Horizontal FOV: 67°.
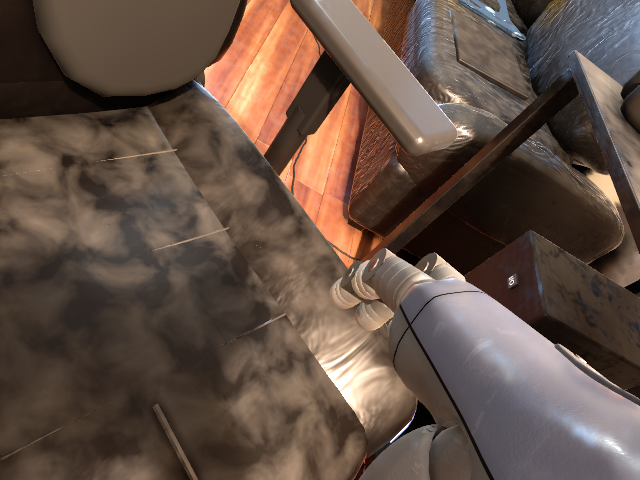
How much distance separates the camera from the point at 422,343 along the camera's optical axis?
0.12 meters

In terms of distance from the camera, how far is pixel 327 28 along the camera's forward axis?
0.55 meters

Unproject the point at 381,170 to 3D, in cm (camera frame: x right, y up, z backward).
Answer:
(16.2, 18.3, -127.9)

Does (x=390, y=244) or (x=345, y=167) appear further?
(x=345, y=167)

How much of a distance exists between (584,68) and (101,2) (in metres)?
0.73

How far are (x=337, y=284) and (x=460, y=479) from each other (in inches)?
5.39

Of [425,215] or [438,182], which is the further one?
[438,182]

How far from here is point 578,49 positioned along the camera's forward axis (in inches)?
54.05

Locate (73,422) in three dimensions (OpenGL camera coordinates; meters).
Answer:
(-0.192, -0.142, -0.379)

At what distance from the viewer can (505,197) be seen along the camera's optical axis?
1204 mm

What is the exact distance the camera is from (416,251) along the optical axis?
142.3 centimetres

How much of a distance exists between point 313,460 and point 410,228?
0.74 meters

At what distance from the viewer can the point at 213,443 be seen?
1.394 ft

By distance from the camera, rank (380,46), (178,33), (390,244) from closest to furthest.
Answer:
(178,33), (380,46), (390,244)

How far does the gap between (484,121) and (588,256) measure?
0.50 metres

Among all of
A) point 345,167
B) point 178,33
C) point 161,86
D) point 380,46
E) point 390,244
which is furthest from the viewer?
point 345,167

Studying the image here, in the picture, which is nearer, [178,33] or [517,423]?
[517,423]

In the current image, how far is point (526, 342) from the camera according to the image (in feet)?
0.34

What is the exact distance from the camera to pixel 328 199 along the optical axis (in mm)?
1461

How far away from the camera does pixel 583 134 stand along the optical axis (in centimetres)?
127.4

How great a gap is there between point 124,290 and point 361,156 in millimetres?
1149

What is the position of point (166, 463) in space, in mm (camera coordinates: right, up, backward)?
(-125, -182, -397)

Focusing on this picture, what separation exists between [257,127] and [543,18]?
1060 mm
